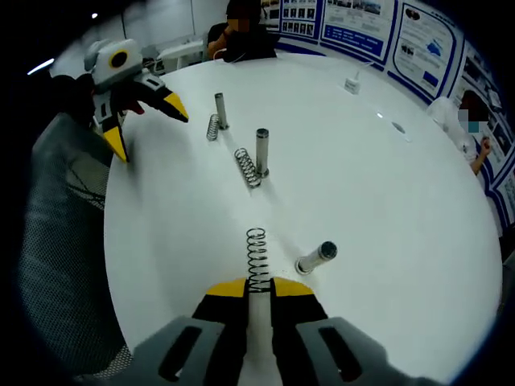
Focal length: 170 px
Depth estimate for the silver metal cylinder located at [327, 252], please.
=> 3.5 inches.
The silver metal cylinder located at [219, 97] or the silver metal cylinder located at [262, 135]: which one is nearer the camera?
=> The silver metal cylinder located at [262, 135].
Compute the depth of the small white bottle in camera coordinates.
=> 12.8 inches.
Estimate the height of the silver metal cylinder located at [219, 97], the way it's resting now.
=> 2.1 inches.
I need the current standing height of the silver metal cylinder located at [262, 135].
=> 2.3 inches.
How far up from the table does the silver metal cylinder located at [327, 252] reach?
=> 2.3 inches.
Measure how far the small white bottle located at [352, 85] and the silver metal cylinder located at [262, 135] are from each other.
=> 15.3 inches.
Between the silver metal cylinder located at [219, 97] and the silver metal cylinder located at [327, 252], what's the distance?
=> 8.3 inches.
